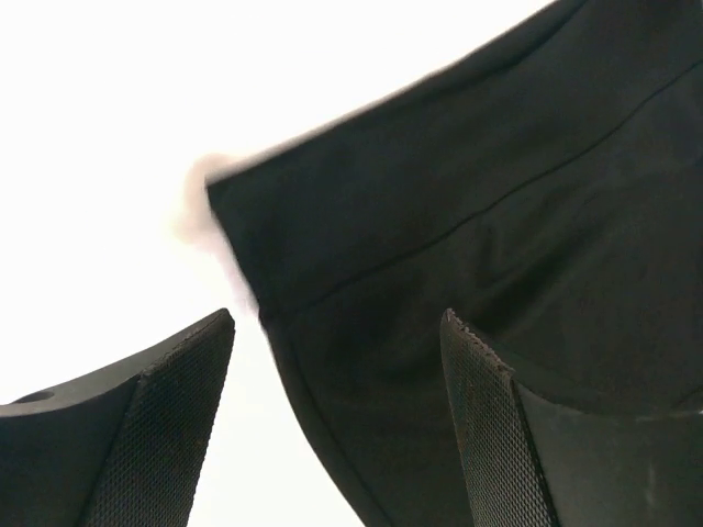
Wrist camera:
Of the two, point (560, 150) and point (45, 361), which is closest to the camera?

Should be point (45, 361).

From where the camera sits, does point (219, 101) lie nearer than point (448, 362)? Reply YES or NO.

NO

How much larger is the depth of point (243, 286) than that of point (51, 99) in cm? A rough figure will do.

About 4 centimeters further away.

Camera-to-point (43, 301) range in cm? A rough figure will do.

17 centimeters, roughly.

How far from point (243, 286) is point (51, 99) in cm? A rough figure will do.

Approximately 10 centimeters.

How far apart, point to point, are point (45, 361) and point (560, 150) in cm? A rough figure will do.

Around 27 centimeters, point to point.

